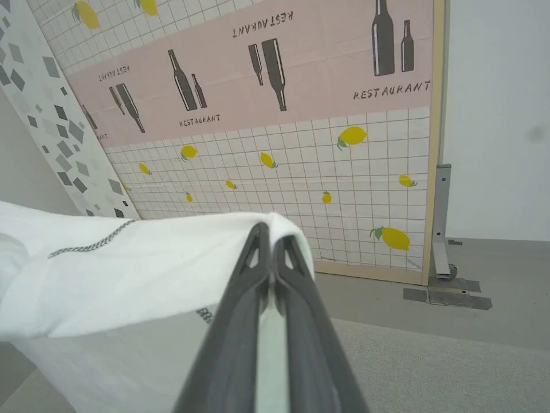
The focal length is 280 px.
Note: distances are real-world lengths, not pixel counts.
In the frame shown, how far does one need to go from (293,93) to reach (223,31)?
25.3 cm

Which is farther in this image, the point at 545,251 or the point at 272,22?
the point at 545,251

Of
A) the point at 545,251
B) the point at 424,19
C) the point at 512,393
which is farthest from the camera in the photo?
the point at 545,251

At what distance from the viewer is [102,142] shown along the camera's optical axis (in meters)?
1.192

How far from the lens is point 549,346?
0.707 m

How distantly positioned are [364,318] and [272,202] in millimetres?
492

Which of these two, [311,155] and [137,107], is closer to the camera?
[311,155]

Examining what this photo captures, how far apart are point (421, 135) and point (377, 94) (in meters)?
0.152

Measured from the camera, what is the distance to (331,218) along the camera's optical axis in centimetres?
96.4

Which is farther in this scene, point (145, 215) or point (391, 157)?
point (145, 215)

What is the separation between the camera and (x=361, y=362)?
1.511 ft

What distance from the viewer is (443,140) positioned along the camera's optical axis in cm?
87.5

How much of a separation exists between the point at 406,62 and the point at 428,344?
58.6cm

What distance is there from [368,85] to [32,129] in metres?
1.588

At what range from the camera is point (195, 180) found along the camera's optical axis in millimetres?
1108

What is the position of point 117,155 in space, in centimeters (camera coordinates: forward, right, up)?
(119.8, -68.7, 22.5)

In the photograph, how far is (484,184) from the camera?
905 millimetres

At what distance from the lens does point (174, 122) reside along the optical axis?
98.4 cm

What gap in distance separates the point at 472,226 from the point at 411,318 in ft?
1.285

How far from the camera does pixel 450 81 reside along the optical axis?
79.1cm

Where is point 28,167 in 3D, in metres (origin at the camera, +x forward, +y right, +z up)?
(1.407, -1.309, 0.209)

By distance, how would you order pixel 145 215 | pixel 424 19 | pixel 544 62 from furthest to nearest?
pixel 145 215
pixel 544 62
pixel 424 19

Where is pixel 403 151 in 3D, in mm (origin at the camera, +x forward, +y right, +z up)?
(761, 340, 145)
